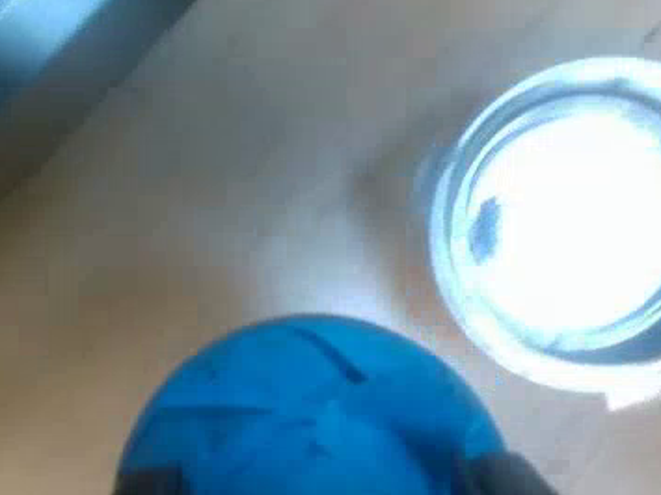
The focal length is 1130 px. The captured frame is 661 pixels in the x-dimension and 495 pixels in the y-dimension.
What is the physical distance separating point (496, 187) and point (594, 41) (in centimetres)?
5.0

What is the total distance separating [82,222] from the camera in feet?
0.750

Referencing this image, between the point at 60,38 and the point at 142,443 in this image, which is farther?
the point at 60,38

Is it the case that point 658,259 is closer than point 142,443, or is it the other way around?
point 142,443

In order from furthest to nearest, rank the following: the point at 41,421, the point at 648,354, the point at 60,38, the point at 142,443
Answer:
the point at 41,421, the point at 648,354, the point at 60,38, the point at 142,443

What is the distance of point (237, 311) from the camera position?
23.2cm

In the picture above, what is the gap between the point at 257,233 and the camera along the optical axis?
234 millimetres

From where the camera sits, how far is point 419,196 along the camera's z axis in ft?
0.785

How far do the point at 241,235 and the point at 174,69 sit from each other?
1.45 inches

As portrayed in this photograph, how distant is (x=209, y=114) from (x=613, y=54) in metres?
0.087

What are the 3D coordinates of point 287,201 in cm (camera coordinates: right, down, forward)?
(-0.9, -1.0, 23.5)

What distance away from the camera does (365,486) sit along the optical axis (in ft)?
0.349

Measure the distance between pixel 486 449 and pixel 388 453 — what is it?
0.017 metres

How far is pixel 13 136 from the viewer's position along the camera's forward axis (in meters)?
0.190

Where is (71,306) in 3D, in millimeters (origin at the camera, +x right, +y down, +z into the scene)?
(-53, 12, 228)

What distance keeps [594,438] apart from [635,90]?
0.076m

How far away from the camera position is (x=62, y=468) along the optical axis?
0.226m

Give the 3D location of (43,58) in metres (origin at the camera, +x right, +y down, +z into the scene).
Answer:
(-0.046, -0.030, 0.179)

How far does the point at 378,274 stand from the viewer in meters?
0.237

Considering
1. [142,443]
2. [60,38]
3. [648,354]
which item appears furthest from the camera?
[648,354]

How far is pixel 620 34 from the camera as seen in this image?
0.247m

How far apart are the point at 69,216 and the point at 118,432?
45 millimetres
